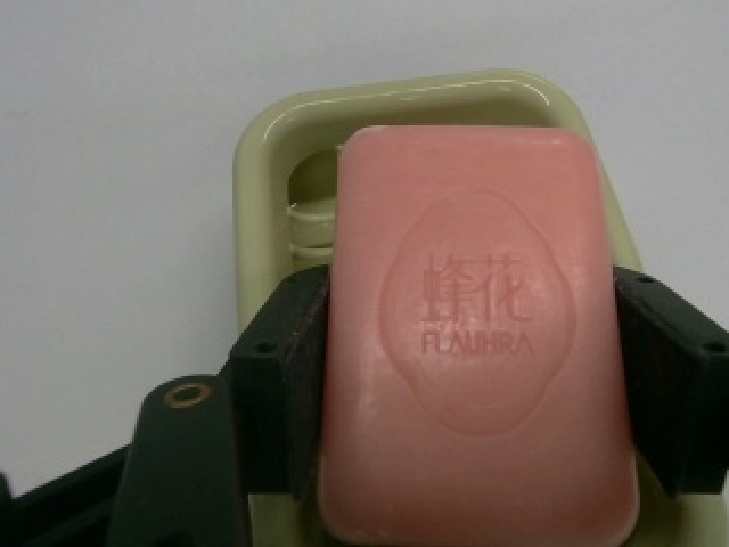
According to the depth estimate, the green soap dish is 0.121 m from the camera.
